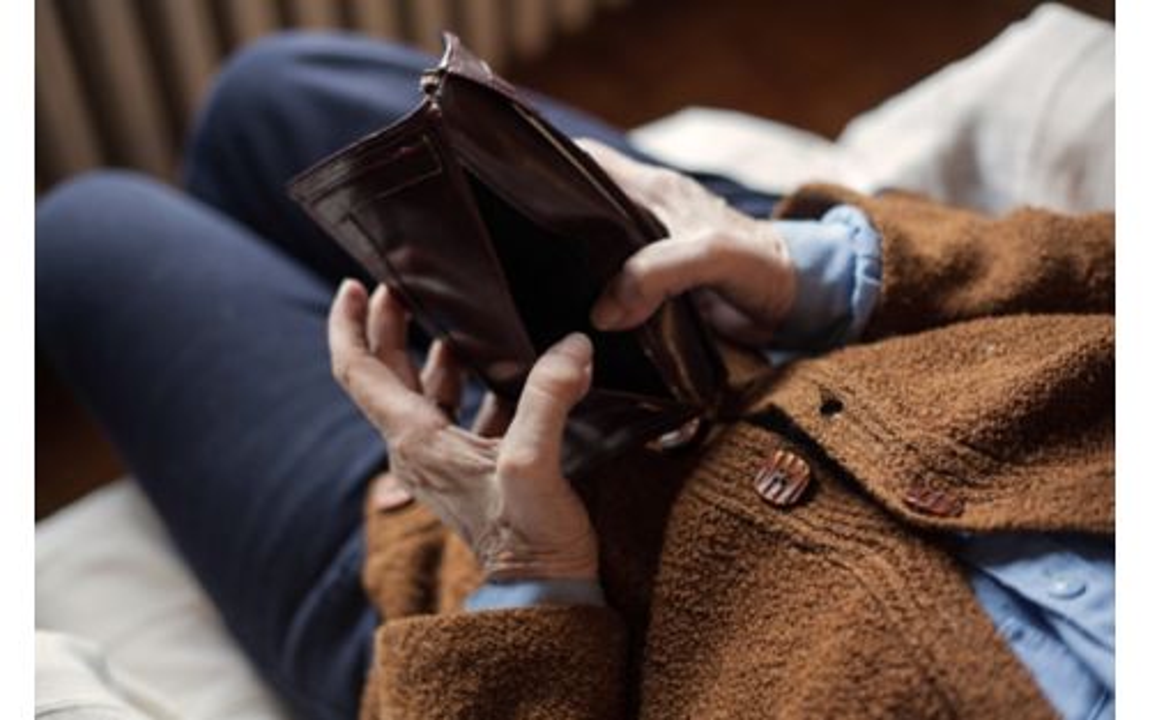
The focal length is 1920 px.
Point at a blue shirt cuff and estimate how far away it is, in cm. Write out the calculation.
Location: (831, 281)
Endpoints: (813, 353), (849, 205)
Span in pixels = √((849 − 813)² + (353 − 205)²) = 152 px
Physical span ≈ 7.4 cm
Depth = focal length × physical span ÷ span in pixels = 1920 × 7.4 ÷ 152 = 93.5 cm
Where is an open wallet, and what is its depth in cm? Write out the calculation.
Location: (516, 256)
Endpoints: (378, 132), (700, 431)
Span in pixels = √((700 − 378)² + (431 − 132)²) = 439 px
Physical span ≈ 19.6 cm
Depth = focal length × physical span ÷ span in pixels = 1920 × 19.6 ÷ 439 = 85.7 cm
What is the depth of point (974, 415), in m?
0.831
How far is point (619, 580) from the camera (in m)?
0.889
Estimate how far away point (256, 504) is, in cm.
99.0
